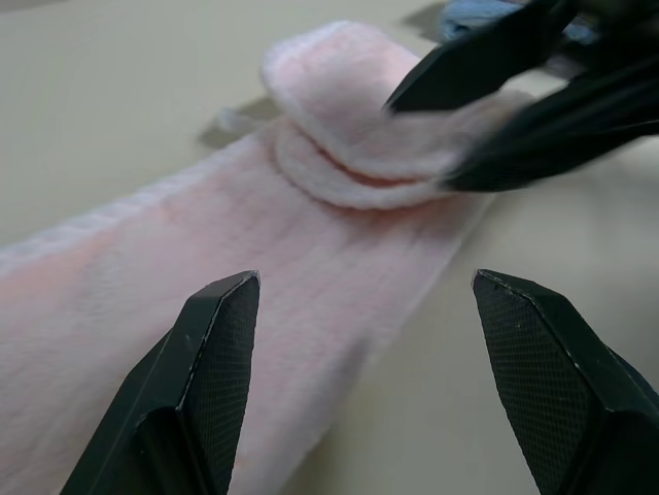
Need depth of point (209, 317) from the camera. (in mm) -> 72 millimeters
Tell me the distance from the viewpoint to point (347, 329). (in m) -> 0.142 meters
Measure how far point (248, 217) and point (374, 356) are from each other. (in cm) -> 7.9 centimeters
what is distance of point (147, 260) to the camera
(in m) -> 0.152 meters
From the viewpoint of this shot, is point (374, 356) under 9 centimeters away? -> no
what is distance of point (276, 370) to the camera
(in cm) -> 13.0 centimeters
